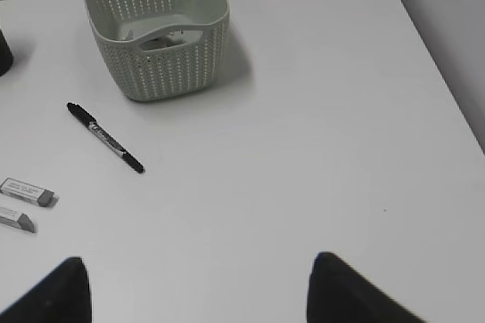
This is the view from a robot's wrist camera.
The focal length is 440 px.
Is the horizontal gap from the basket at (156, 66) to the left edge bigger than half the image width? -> no
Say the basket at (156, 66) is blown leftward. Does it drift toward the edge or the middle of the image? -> the edge
